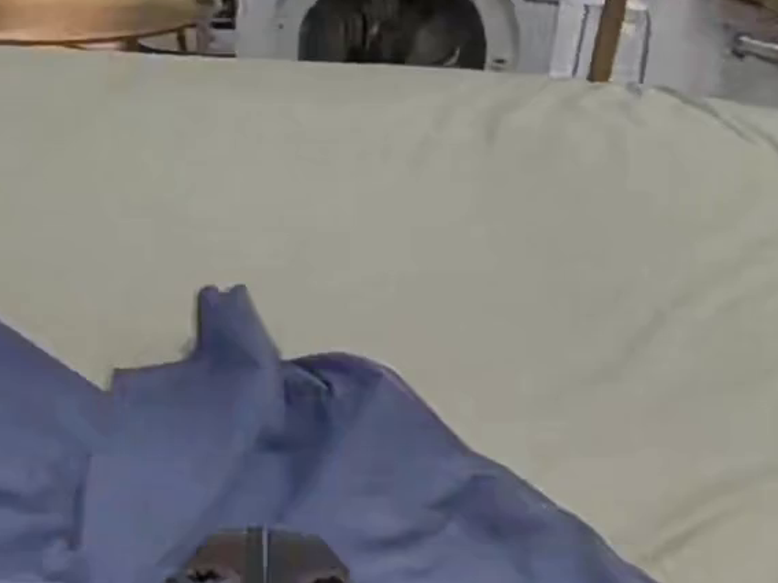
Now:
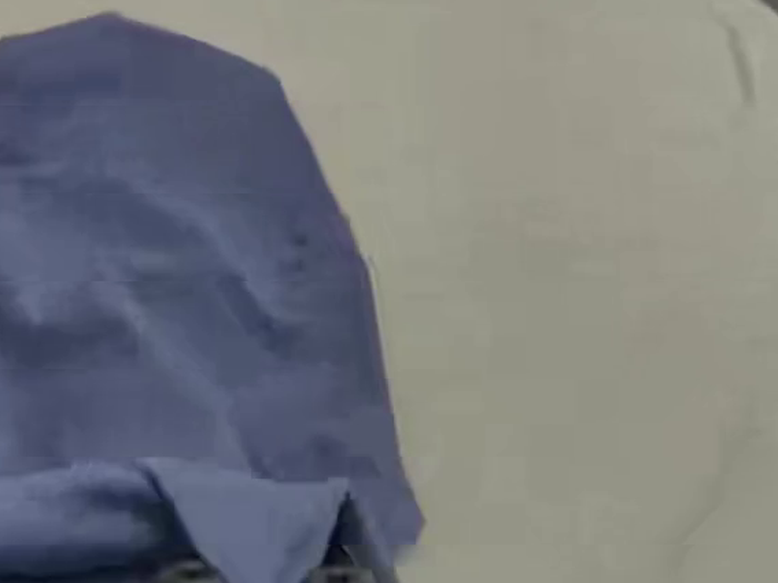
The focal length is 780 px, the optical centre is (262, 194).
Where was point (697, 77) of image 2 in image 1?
out of view
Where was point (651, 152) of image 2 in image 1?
out of view
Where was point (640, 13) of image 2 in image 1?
out of view
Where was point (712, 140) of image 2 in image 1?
out of view
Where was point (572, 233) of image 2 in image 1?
out of view
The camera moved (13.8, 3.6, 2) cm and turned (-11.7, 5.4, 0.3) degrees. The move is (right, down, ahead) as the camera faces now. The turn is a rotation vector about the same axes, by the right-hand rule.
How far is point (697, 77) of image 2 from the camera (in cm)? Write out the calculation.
In image 1: out of view, so can't triangulate
Depth by eye ≈ 58.8 cm
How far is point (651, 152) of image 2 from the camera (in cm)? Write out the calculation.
In image 1: out of view, so can't triangulate
Depth by eye ≈ 48.0 cm
